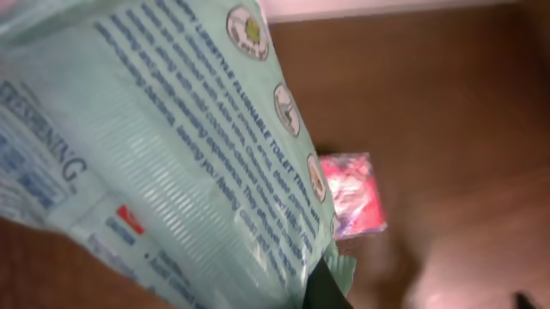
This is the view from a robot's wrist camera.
Of the surface at <332, 172> and the surface at <345, 99>, the one farther from the camera is the surface at <345, 99>.
The distance separating the surface at <351, 198> and the surface at <332, 172> is roughly 5 cm.
The camera sees the surface at <532, 269> at a depth of 53 cm.
